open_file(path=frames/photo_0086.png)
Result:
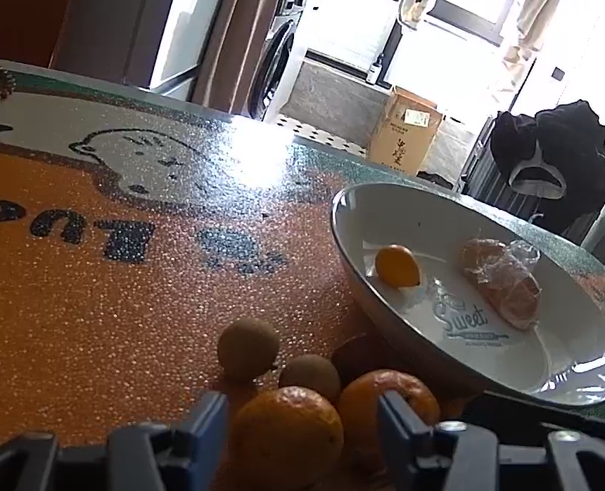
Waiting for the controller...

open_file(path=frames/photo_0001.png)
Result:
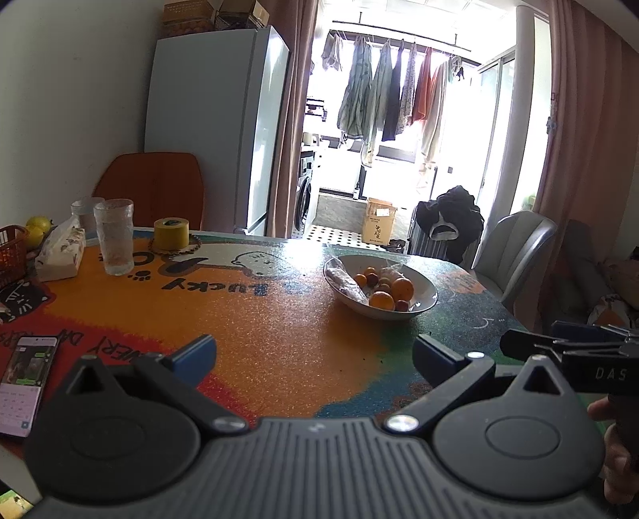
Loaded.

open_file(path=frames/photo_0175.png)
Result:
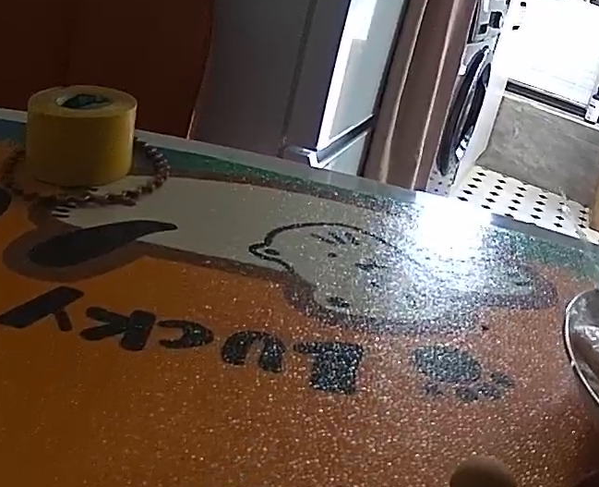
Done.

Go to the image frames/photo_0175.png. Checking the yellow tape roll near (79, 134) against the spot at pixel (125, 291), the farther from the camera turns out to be the yellow tape roll near (79, 134).
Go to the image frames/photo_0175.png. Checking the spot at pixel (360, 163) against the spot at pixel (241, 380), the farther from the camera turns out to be the spot at pixel (360, 163).
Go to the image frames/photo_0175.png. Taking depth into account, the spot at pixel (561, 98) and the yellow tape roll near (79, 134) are 282 cm apart.
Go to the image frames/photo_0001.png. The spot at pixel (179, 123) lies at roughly 102 cm from the camera.
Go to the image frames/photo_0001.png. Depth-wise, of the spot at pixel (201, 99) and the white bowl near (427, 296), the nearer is the white bowl near (427, 296).
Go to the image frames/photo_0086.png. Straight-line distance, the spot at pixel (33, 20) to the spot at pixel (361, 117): 236 cm.
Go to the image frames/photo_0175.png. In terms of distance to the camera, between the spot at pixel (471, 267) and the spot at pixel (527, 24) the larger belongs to the spot at pixel (527, 24).
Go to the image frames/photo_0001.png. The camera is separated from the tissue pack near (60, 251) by 38 cm.
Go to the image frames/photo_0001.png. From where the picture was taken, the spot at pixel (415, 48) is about 199 cm away.
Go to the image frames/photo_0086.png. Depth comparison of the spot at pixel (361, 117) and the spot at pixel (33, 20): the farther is the spot at pixel (361, 117).
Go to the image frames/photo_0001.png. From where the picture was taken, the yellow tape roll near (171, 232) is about 56 cm away.
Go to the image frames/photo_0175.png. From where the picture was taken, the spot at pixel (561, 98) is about 287 cm away.
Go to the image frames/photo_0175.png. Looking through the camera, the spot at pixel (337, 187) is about 52 cm away.
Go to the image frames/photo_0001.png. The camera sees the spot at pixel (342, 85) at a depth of 236 cm.
